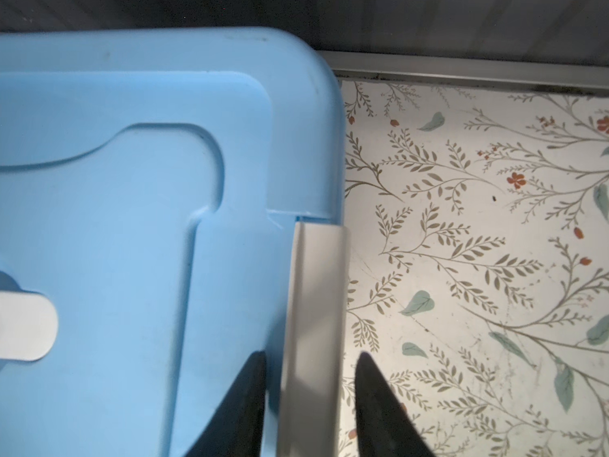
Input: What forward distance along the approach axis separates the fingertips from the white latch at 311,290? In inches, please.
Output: 0.4 in
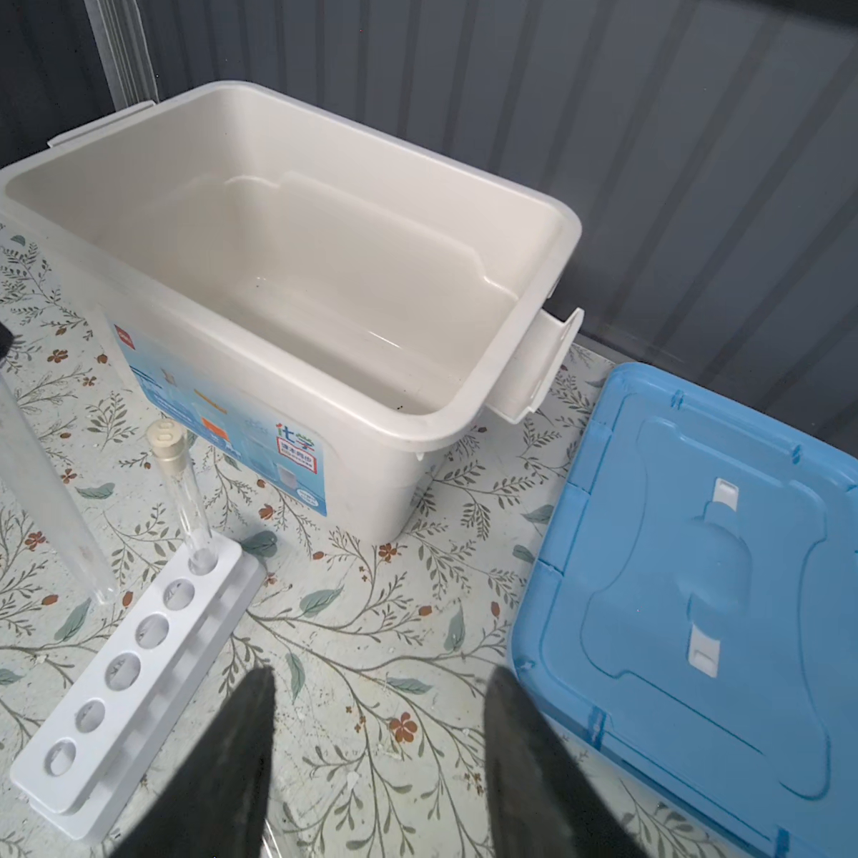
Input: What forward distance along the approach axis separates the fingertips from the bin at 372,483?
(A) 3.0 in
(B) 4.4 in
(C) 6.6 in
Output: (C) 6.6 in
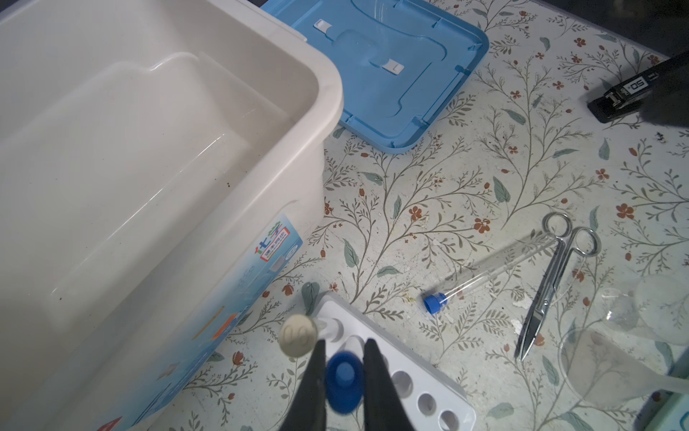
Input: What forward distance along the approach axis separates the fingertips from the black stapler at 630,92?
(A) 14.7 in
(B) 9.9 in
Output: (B) 9.9 in
